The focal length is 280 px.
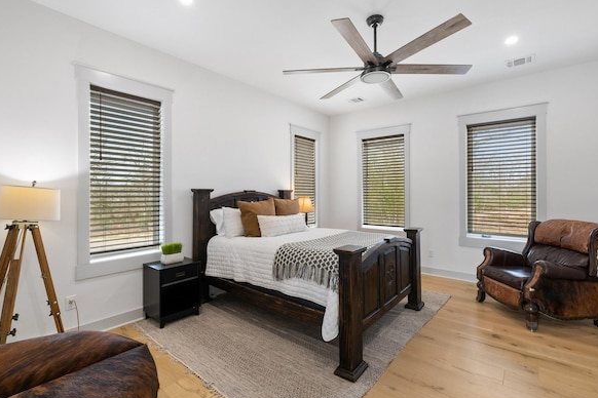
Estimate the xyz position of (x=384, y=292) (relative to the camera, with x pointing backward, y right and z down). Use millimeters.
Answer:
(-2623, 808, 884)

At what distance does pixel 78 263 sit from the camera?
8.94ft

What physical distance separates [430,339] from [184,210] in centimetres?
301

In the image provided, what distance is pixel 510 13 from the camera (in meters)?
2.54

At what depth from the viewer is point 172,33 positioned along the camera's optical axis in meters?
2.94

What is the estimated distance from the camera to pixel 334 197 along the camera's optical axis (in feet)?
19.2

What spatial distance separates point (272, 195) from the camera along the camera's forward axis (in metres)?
4.62

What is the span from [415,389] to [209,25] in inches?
140

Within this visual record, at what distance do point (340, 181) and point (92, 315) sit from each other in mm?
4388

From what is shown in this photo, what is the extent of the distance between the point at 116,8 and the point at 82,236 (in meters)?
2.11

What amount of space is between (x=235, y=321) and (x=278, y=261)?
95 cm

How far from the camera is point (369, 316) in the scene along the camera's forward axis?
7.73ft

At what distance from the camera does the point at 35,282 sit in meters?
2.51

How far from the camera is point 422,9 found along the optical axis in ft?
8.22

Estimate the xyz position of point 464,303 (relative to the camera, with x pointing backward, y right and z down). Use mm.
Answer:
(-3387, 2033, 1278)

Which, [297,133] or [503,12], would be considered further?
[297,133]

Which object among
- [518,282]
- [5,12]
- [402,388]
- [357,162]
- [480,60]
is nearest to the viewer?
[402,388]

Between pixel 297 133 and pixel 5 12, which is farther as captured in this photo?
pixel 297 133

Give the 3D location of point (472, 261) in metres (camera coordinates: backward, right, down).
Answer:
(-4.22, 2.64, 0.95)

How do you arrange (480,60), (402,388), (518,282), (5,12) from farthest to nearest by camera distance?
(480,60) → (518,282) → (5,12) → (402,388)

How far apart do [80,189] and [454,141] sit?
4.88 meters

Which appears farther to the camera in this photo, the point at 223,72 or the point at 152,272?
the point at 223,72

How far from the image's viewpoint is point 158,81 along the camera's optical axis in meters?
3.31
